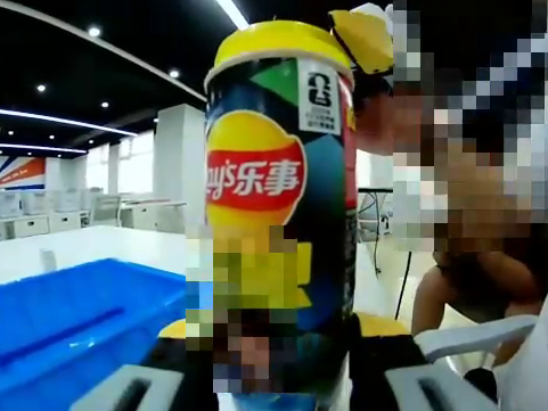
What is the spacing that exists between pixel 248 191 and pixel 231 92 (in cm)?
3.5

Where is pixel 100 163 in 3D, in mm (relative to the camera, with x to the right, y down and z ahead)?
(-4603, -1091, 5074)

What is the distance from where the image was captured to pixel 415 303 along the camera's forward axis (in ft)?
2.845

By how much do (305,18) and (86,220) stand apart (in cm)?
340.0

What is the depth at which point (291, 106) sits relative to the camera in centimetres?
7.2

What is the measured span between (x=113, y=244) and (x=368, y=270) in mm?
725

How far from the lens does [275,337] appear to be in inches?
2.85

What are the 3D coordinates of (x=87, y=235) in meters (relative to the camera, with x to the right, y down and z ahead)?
(-0.753, 0.121, 0.743)

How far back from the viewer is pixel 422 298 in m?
0.820

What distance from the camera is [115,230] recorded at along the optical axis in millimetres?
880

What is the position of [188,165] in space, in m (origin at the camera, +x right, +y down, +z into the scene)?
(-1.617, -0.746, 4.291)

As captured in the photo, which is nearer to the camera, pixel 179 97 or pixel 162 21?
pixel 162 21

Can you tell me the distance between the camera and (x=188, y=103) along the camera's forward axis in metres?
4.450

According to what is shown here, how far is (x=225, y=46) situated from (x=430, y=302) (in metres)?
1.070

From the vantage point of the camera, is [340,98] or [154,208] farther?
[154,208]

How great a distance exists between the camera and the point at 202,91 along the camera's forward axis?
402.1cm

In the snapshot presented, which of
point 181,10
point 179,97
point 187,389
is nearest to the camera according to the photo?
point 187,389

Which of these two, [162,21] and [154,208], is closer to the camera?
[162,21]

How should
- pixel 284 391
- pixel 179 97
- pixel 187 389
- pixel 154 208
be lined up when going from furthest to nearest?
pixel 179 97
pixel 154 208
pixel 284 391
pixel 187 389

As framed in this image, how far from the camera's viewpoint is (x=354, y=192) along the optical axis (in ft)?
0.274

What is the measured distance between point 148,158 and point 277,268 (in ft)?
18.251

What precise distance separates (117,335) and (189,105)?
505.7 cm

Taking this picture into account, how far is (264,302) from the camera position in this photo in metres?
0.073
